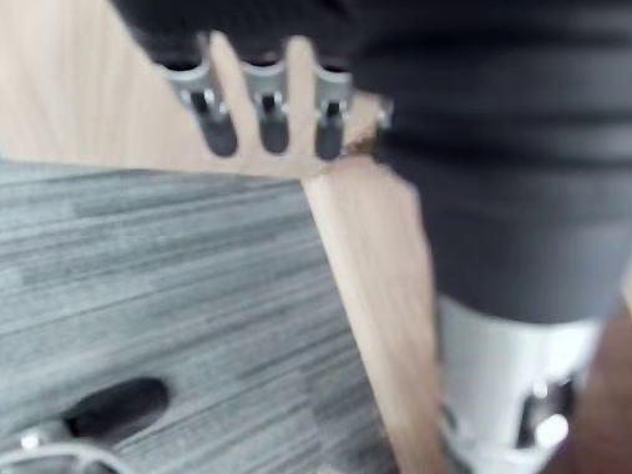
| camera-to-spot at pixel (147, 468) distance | 51.6 cm. |
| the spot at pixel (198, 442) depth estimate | 54.7 cm. |
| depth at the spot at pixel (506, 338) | 6.0 cm. |
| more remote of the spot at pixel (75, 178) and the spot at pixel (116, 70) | The spot at pixel (75, 178). |
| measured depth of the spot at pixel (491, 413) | 6.8 cm. |
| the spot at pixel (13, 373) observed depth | 48.2 cm. |
